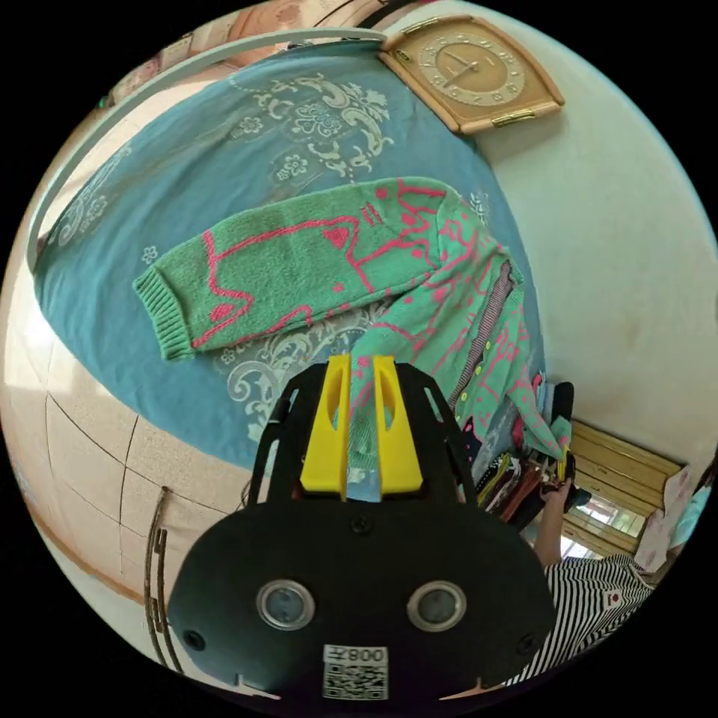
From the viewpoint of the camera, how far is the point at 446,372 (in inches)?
19.32

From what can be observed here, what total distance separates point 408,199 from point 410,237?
0.258ft

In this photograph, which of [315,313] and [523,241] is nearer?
[315,313]

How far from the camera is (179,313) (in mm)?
198

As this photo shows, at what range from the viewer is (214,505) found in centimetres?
86.8

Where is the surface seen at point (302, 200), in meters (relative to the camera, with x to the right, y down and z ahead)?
(-0.086, -0.242, 0.245)

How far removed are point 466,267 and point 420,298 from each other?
15.2 centimetres

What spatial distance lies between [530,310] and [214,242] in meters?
1.091

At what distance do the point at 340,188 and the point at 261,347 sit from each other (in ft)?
0.916

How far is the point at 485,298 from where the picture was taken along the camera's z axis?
51.3 centimetres

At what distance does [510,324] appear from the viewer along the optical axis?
588mm

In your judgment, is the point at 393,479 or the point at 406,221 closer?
the point at 393,479

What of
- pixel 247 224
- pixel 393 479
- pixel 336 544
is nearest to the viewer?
pixel 336 544

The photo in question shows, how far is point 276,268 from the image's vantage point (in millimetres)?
259

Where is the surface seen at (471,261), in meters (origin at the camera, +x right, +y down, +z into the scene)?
(0.241, -0.226, 0.389)

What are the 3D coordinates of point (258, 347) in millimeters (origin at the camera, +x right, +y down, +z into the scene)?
(-150, -26, 286)

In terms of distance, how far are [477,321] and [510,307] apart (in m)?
0.213

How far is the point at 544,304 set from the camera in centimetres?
76.4

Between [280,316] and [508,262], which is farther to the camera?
[508,262]

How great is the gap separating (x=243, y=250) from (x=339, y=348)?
8.27 inches

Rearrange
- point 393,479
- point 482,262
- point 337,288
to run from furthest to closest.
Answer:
1. point 482,262
2. point 337,288
3. point 393,479

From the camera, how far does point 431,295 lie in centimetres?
35.8

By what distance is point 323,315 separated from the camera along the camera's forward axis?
0.305m
